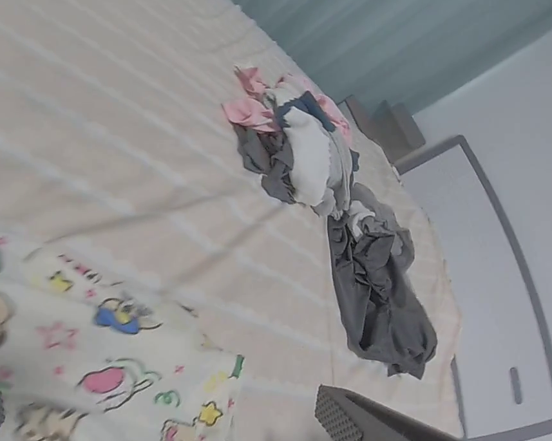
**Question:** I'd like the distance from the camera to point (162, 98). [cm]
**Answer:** 44.0

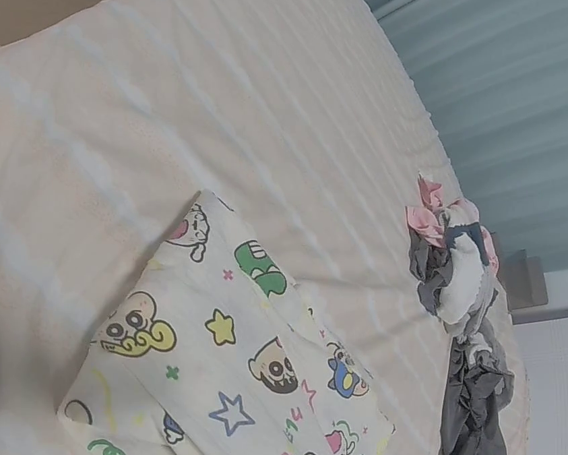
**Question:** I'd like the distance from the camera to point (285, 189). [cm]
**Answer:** 37.9

